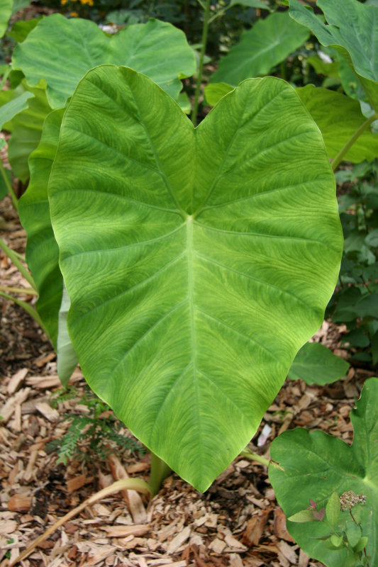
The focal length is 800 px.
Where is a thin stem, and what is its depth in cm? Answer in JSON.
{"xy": [260, 459], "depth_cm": 96.8}
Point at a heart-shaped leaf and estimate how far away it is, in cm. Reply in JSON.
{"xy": [191, 256], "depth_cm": 86.9}
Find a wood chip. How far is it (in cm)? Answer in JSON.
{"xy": [126, 530], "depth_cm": 99.9}
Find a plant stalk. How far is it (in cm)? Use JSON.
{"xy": [352, 141], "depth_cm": 98.2}
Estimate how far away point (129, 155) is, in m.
0.860
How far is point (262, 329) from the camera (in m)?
0.838
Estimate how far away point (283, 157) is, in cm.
84.8
